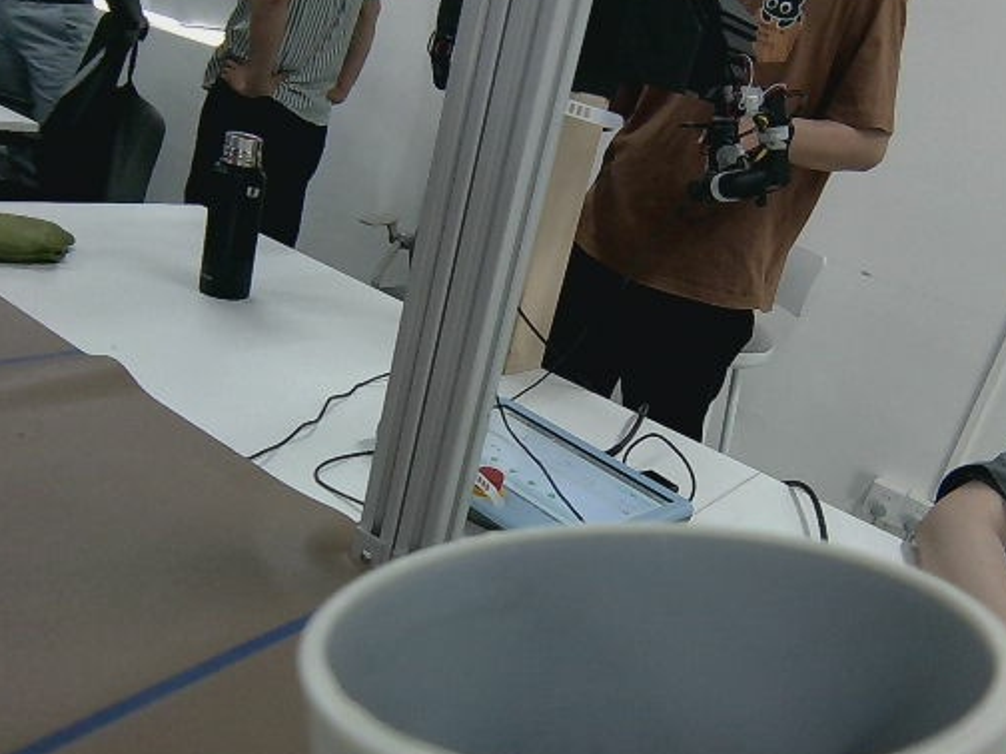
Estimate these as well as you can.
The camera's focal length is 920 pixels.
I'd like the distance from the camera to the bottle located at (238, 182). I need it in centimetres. 124.6 centimetres
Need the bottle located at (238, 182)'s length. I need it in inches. 9.1 inches
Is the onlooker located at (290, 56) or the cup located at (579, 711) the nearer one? the cup
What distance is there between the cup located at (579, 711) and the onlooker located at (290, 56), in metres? 2.361 metres
